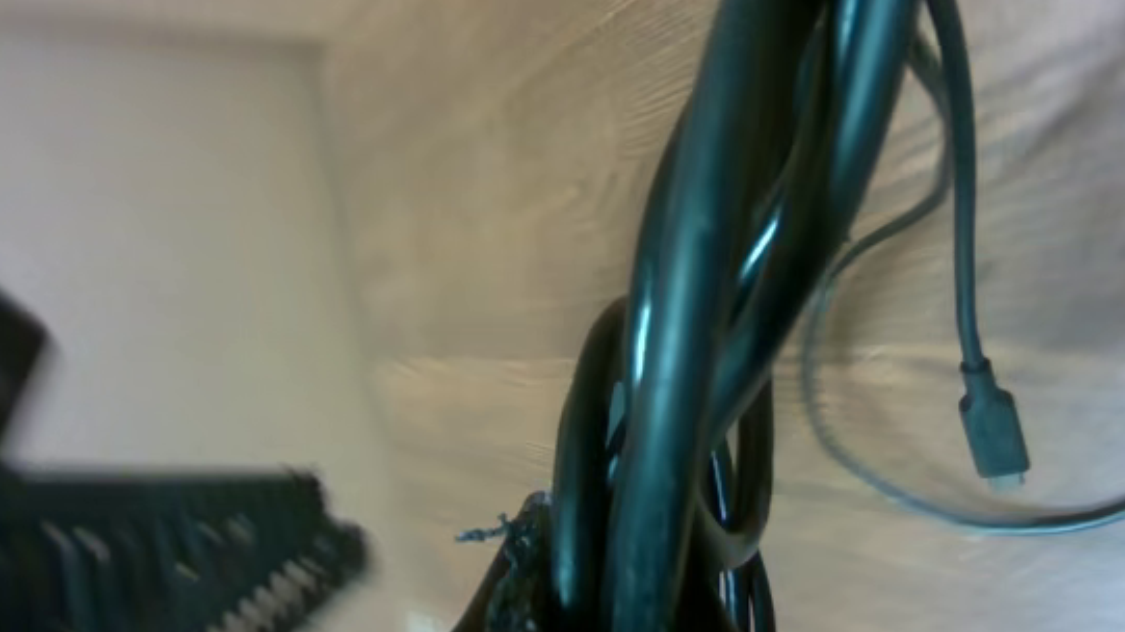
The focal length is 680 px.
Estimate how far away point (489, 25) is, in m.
0.511
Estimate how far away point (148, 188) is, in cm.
74.2
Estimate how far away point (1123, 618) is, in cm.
25.7
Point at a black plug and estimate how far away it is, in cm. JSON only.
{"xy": [988, 412], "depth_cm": 27.5}
